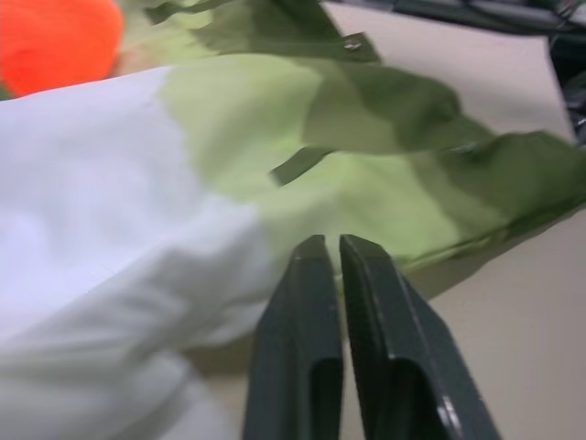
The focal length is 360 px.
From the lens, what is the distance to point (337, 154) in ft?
0.51

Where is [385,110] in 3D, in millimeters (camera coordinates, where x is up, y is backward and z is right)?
(63, -204, 53)

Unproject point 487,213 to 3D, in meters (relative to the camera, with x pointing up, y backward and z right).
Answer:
(0.004, -0.165, 0.089)

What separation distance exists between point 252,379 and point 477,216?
0.454 ft

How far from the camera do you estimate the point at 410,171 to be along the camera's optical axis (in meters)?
0.17

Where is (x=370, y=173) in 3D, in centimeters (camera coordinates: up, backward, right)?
(2.0, -15.3, 3.3)

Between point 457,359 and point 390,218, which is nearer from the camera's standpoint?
point 457,359

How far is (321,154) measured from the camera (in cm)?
15.7

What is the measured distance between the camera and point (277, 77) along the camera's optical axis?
6.60 inches

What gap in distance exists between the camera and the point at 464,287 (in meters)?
0.14

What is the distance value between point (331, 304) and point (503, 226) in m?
0.13

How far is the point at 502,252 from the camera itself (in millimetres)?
160

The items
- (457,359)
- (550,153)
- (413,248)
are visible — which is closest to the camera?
(457,359)

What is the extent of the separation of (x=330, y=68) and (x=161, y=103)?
93 mm

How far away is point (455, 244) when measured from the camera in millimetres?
148

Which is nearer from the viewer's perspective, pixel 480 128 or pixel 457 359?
pixel 457 359

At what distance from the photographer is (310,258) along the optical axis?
77 mm

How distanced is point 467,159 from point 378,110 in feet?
0.18

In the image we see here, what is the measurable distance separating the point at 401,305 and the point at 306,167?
0.299 ft

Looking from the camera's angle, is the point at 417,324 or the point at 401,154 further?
the point at 401,154

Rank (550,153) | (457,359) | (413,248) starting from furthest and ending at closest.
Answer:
(550,153)
(413,248)
(457,359)

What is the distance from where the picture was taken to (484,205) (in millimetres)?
168

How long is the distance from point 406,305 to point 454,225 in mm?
100
